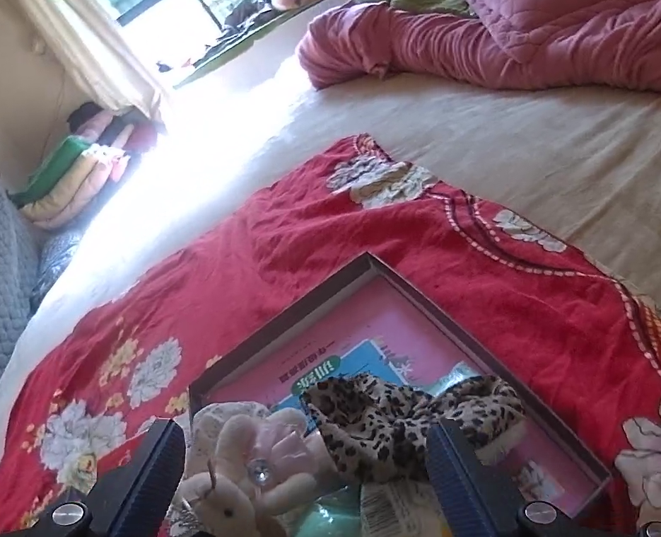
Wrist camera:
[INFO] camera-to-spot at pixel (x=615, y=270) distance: 0.287 m
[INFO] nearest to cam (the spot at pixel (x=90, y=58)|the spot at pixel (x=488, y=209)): the spot at pixel (x=488, y=209)
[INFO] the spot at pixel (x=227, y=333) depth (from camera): 0.505 m
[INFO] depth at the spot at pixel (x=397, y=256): 0.439 m
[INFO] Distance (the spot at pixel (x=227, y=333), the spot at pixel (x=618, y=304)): 0.412 m
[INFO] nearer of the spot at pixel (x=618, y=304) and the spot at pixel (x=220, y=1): the spot at pixel (x=618, y=304)
